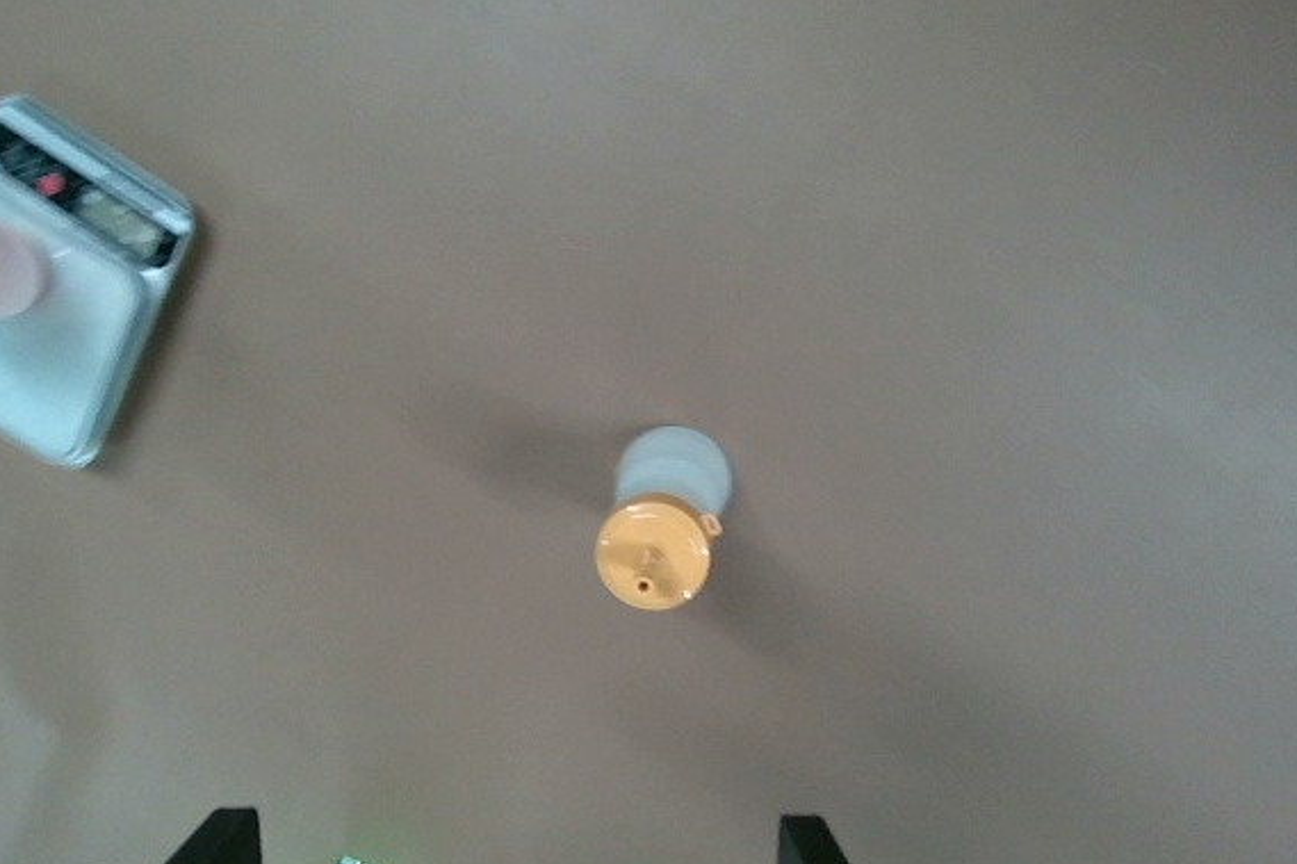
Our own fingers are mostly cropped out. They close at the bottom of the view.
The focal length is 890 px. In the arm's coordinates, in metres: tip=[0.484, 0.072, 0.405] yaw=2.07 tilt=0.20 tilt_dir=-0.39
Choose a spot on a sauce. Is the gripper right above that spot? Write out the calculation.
Sauce: at (657, 520)
Going straight down, the gripper lands at: (643, 509)
Error right in the image ≈ 0.007 m
Error up in the image ≈ -0.005 m
Image right, in the arm's axes = (cos(yaw), sin(yaw)) = (cos(2.07), sin(2.07)) = (-0.479, 0.878)
Image up, in the arm's axes = (-sin(yaw), cos(yaw)) = (-0.878, -0.479)
Move = error right × image right + error up × image up = 0.007 × (-0.479, 0.878) + (-0.005) × (-0.878, -0.479) = (0.001, 0.009) m
Target = tip + move = (0.484, 0.072) + (0.001, 0.009) = (0.485, 0.081) m
Distance to move = √(0.001² + 0.009²) = 0.009 m
Lined up (within 0.02 m)? 0.009 < 0.02, so yes
